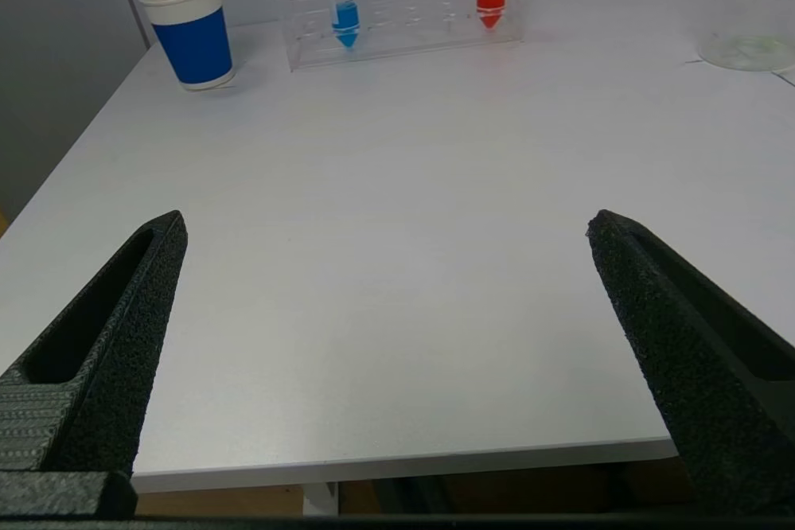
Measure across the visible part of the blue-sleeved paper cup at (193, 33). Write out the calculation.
Physical span ~ 6.5 cm
Edge pixels: (160, 40), (225, 27)
Span in the image = sqrt((225 - 160)**2 + (40 - 27)**2) = 66 px
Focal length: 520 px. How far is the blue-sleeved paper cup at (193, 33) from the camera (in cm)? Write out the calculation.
Distance from the camera = focal length * physical span / span in the image = 520 * 6.5 / 66 = 51.2 cm
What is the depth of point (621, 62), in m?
0.437
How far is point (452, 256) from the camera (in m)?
0.294
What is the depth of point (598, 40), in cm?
47.6
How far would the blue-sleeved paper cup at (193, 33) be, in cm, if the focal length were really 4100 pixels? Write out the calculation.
Distance from the camera = focal length * physical span / span in the image = 4100 * 6.5 / 66 = 403.8 cm
